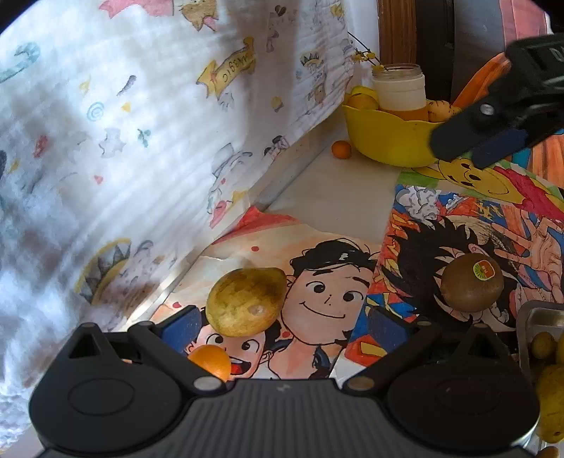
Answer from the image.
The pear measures six centimetres across.
